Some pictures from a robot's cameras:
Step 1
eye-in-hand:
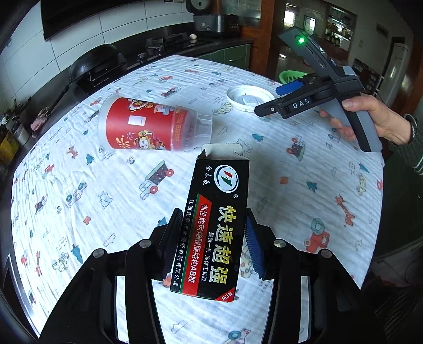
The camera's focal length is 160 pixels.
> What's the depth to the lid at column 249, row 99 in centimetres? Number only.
29.7
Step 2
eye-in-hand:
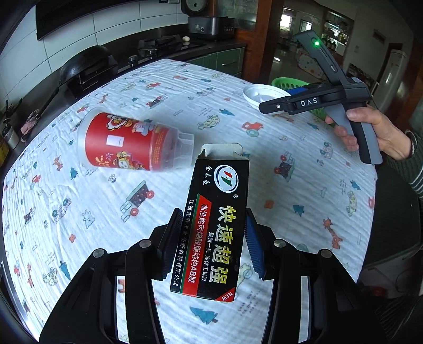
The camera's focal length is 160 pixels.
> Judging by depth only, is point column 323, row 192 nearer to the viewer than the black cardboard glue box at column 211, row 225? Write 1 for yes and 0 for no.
0
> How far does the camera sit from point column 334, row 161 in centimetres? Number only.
24.4
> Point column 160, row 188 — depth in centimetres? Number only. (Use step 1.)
19.7
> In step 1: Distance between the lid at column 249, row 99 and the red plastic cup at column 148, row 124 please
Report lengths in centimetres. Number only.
20.8
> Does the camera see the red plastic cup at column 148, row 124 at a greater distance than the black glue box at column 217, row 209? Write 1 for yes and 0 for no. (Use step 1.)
1
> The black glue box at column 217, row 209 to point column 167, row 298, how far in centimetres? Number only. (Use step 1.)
11.5
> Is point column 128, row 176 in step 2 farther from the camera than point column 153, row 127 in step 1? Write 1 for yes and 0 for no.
1
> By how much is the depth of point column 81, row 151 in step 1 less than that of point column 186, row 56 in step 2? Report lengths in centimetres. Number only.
40.5
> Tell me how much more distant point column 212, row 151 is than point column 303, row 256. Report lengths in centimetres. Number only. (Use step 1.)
8.4
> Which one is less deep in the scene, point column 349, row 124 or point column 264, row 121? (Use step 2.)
point column 349, row 124
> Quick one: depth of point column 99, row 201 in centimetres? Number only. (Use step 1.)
18.5
